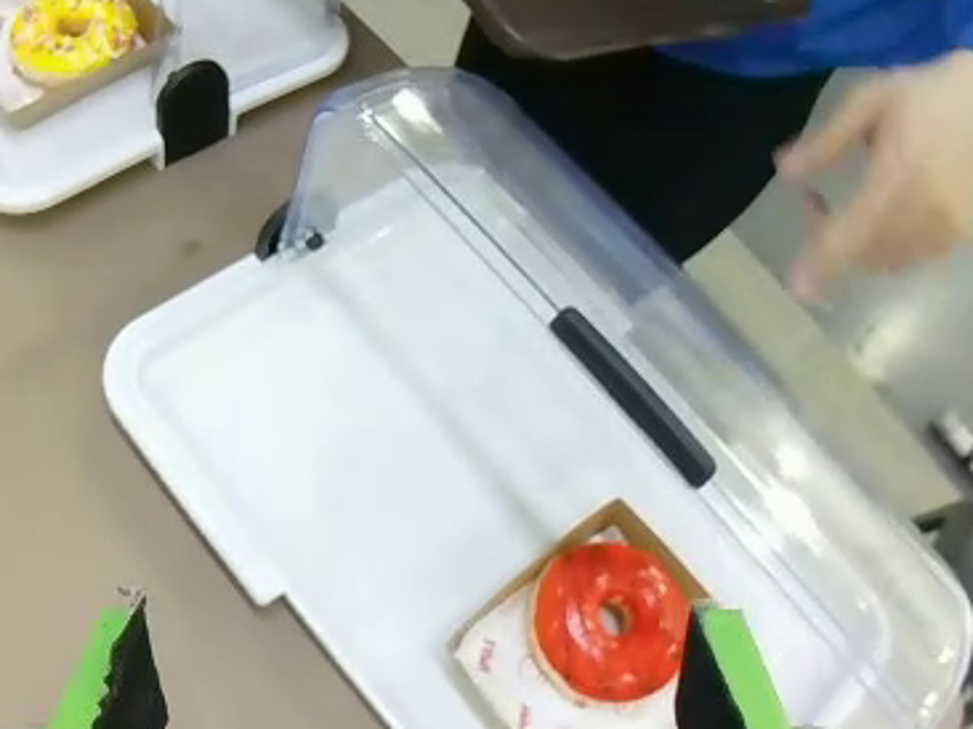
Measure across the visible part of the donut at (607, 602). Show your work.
Physical span ≈ 8.8 cm
Edges: (610, 544), (610, 701)
Span in pixels = 701 - 544 = 157 px
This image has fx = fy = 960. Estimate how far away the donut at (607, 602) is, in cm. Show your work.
Distance from the camera = focal length · physical span / span in pixels = 960 · 8.8 / 157 = 53.8 cm
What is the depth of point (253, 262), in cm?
58.6
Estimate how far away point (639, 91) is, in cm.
77.4
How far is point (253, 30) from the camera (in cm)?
61.8
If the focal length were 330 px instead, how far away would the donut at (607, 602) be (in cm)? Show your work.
Distance from the camera = focal length · physical span / span in pixels = 330 · 8.8 / 157 = 18.5 cm
